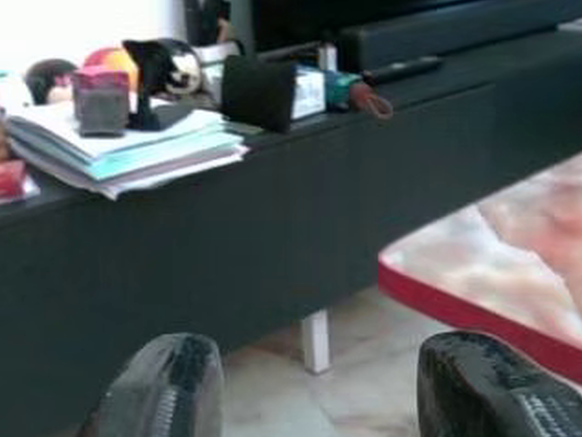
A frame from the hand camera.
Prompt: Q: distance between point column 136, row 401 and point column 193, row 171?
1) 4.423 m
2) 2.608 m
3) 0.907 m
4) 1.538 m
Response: 3

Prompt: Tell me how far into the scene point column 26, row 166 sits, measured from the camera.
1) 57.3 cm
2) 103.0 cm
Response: 2

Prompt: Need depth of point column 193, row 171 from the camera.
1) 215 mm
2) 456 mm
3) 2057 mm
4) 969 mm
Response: 4

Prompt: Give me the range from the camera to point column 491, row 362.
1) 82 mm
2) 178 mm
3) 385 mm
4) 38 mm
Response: 1

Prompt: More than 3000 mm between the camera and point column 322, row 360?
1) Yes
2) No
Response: 2

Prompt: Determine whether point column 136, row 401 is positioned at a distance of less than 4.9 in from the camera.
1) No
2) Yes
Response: 2

